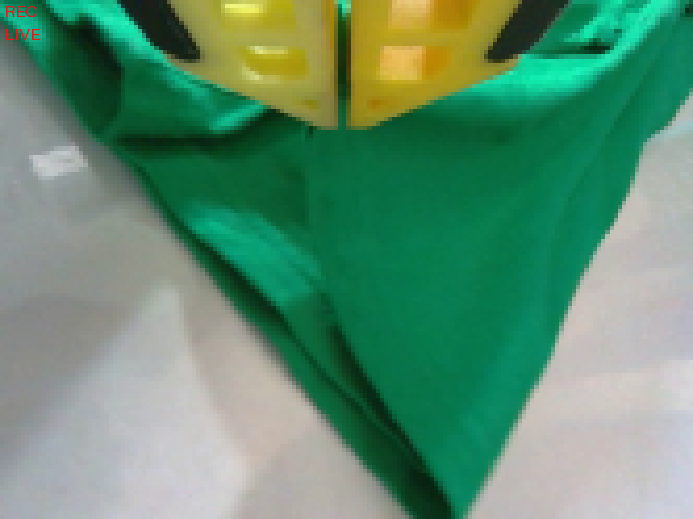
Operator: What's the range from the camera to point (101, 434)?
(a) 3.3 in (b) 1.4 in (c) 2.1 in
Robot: (a)
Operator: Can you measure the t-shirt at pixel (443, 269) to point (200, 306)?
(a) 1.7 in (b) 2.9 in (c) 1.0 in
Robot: (b)
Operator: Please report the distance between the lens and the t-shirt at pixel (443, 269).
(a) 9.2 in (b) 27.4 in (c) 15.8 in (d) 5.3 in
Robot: (d)
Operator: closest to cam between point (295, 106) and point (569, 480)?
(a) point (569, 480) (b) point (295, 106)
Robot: (b)
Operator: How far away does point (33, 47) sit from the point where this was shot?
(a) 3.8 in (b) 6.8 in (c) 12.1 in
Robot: (a)
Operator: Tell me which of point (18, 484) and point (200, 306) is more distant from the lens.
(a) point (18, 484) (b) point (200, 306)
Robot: (b)
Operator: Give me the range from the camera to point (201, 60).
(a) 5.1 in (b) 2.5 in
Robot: (b)
